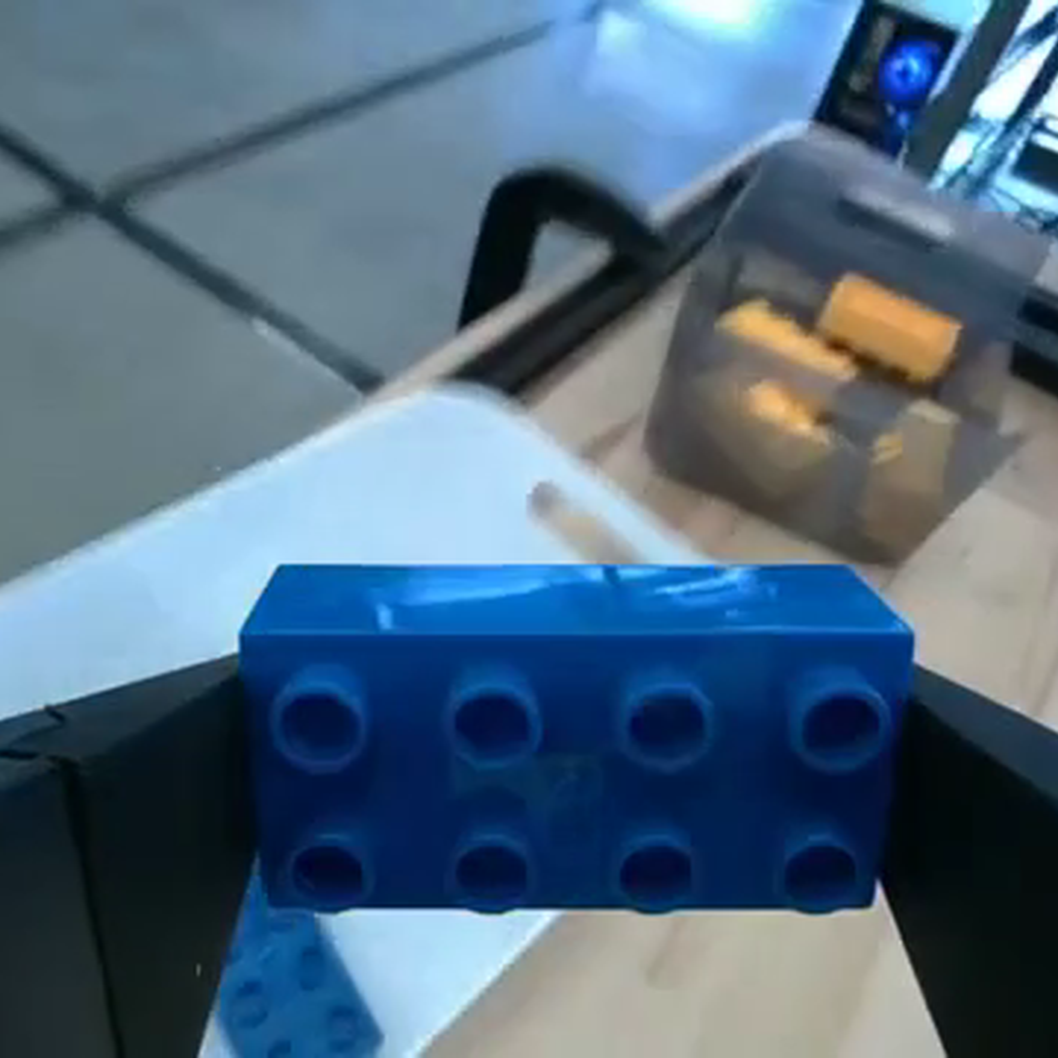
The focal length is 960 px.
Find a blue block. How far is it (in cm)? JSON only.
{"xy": [562, 736], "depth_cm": 9.4}
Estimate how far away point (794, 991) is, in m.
0.28
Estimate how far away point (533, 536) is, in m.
0.31
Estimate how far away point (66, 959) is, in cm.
6.2
